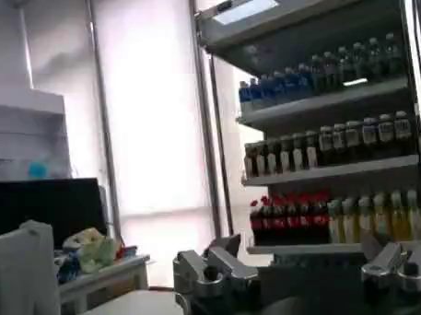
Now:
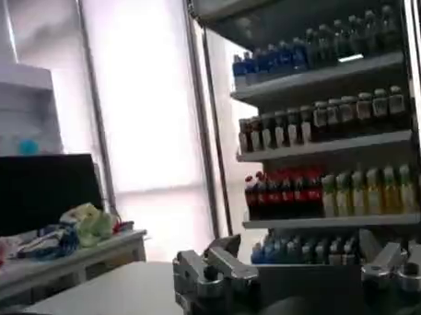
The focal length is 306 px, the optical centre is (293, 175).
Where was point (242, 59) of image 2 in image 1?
[249, 85]
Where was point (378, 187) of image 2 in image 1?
[385, 212]
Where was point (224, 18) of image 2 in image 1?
[231, 46]
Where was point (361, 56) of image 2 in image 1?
[366, 82]
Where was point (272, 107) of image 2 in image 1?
[277, 131]
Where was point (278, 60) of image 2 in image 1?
[284, 86]
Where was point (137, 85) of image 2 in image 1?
[146, 109]
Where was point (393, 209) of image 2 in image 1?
[401, 235]
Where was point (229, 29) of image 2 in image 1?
[237, 56]
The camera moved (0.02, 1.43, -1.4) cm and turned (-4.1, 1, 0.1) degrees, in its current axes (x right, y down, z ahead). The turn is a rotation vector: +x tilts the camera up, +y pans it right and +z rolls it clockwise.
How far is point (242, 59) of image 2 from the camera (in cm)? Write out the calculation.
In image 1: (249, 85)
Lens distortion: small
With the camera's turn undone = (249, 85) rotated by (4.1, -1, -0.1) degrees = (242, 60)
Shift in y = 60 - 59 = 1 px, too small to triangulate
Depth ≈ 167.4 cm
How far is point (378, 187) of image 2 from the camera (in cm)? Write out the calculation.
In image 1: (385, 212)
Lens distortion: small
With the camera's turn undone = (385, 212) rotated by (4.1, -1, -0.1) degrees = (379, 190)
Shift in y = 190 - 187 = 3 px, too small to triangulate
Depth ≈ 137.5 cm
